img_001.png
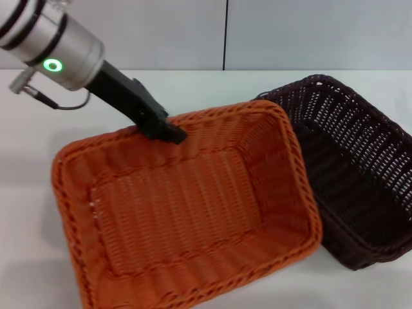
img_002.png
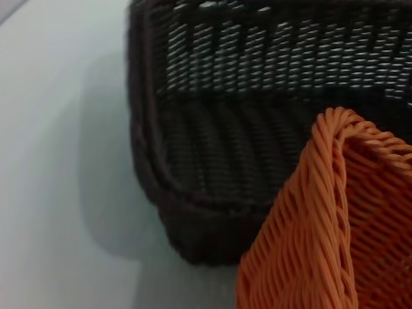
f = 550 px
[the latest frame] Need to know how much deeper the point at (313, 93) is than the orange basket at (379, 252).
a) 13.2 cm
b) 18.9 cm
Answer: a)
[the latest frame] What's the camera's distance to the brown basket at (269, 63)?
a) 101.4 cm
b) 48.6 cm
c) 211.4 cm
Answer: b)
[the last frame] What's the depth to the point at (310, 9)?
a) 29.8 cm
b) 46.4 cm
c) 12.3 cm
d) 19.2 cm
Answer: b)
